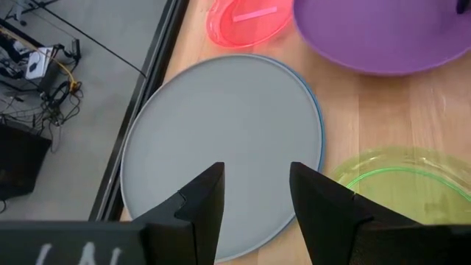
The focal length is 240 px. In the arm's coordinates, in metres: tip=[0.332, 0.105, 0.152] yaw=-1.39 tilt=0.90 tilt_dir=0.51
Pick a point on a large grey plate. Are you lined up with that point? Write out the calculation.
Large grey plate: pixel (232, 114)
Spot straight below the gripper: (307, 220)
Offset right in the picture ≈ -0.075 m
Offset up in the picture ≈ 0.135 m
Picture right, in the arm's axes = (cos(yaw), sin(yaw)) = (cos(-1.39), sin(-1.39)) = (0.180, -0.984)
Picture up, in the arm's axes = (-sin(yaw), cos(yaw)) = (0.984, 0.180)
Move = offset right · picture right + offset up · picture up = -0.075 · (0.180, -0.984) + 0.135 · (0.984, 0.180) = (0.119, 0.098) m
Goal = tip + move = (0.332, 0.105) + (0.119, 0.098) = (0.451, 0.203) m
Length of the move = √(0.119² + 0.098²) = 0.154 m
Lined up (within 0.02 m)? 0.154 ≥ 0.02, so no
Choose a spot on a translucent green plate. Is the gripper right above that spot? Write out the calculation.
Translucent green plate: pixel (414, 179)
Spot straight below the gripper: (307, 220)
Offset right in the picture ≈ 0.100 m
Offset up in the picture ≈ 0.029 m
Picture right, in the arm's axes = (cos(yaw), sin(yaw)) = (cos(-1.39), sin(-1.39)) = (0.180, -0.984)
Picture up, in the arm's axes = (-sin(yaw), cos(yaw)) = (0.984, 0.180)
Move = offset right · picture right + offset up · picture up = 0.100 · (0.180, -0.984) + 0.029 · (0.984, 0.180) = (0.047, -0.093) m
Goal = tip + move = (0.332, 0.105) + (0.047, -0.093) = (0.379, 0.012) m
Length of the move = √(0.047² + (-0.093)²) = 0.104 m
Lined up (within 0.02 m)? 0.104 ≥ 0.02, so no
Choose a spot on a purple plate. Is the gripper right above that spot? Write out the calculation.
Purple plate: pixel (385, 37)
Spot straight below the gripper: (307, 220)
Offset right in the picture ≈ 0.118 m
Offset up in the picture ≈ 0.197 m
Picture right, in the arm's axes = (cos(yaw), sin(yaw)) = (cos(-1.39), sin(-1.39)) = (0.180, -0.984)
Picture up, in the arm's axes = (-sin(yaw), cos(yaw)) = (0.984, 0.180)
Move = offset right · picture right + offset up · picture up = 0.118 · (0.180, -0.984) + 0.197 · (0.984, 0.180) = (0.215, -0.081) m
Goal = tip + move = (0.332, 0.105) + (0.215, -0.081) = (0.547, 0.024) m
Length of the move = √(0.215² + (-0.081)²) = 0.230 m
Lined up (within 0.02 m)? 0.230 ≥ 0.02, so no
